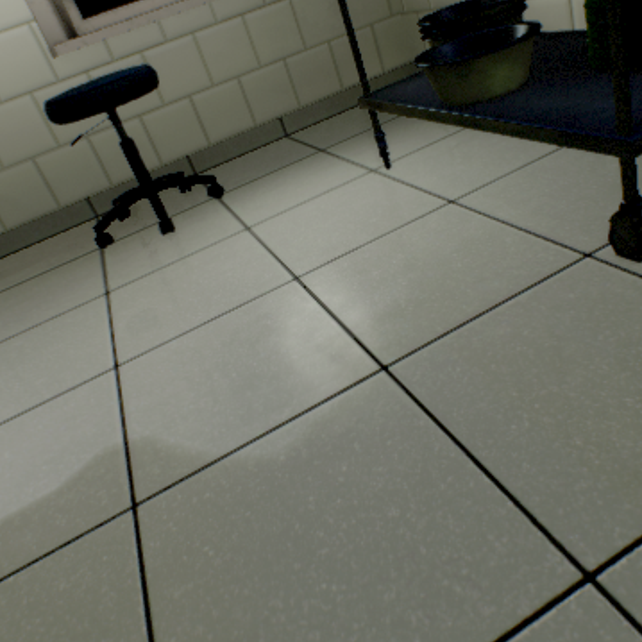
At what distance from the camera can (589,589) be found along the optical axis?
2.22ft

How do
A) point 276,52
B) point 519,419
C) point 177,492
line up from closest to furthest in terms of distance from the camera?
1. point 519,419
2. point 177,492
3. point 276,52

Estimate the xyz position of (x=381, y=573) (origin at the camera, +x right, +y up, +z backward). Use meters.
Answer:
(0.08, -0.32, -0.77)

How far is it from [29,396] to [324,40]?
2.16m

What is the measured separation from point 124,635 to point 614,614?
0.62m

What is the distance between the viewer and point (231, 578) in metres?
0.84

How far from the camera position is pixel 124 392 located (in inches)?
52.3

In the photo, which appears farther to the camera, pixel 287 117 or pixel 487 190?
pixel 287 117

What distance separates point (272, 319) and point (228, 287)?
0.93ft

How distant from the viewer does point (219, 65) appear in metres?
2.60

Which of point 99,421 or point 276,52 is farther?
point 276,52

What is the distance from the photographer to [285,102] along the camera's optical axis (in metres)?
2.78

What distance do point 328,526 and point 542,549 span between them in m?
0.29

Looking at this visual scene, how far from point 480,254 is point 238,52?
1.87m

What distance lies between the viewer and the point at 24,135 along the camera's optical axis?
2432mm

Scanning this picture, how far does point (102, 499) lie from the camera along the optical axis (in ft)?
3.47

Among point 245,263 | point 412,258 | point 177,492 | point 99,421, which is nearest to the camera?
point 177,492

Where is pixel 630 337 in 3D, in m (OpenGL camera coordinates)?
(0.52, -0.02, -0.96)

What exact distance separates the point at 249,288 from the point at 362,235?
1.16 ft

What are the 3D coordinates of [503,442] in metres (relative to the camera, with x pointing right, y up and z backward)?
(0.27, -0.18, -0.88)

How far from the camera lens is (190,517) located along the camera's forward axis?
957 mm

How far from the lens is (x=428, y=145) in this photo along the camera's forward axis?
206 cm
